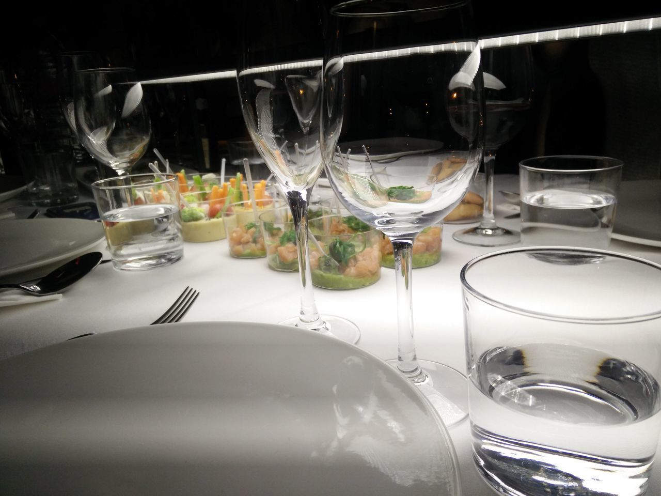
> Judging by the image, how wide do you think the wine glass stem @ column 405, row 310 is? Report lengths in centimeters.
0.9cm
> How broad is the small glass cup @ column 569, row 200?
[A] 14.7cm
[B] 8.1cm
B
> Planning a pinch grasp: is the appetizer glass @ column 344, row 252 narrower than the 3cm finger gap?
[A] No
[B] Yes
A
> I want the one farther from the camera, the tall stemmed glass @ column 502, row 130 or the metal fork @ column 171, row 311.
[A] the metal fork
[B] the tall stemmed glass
B
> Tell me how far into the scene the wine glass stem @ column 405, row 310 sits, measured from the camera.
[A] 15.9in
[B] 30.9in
A
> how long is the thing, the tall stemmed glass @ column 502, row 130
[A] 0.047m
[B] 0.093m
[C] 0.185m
C
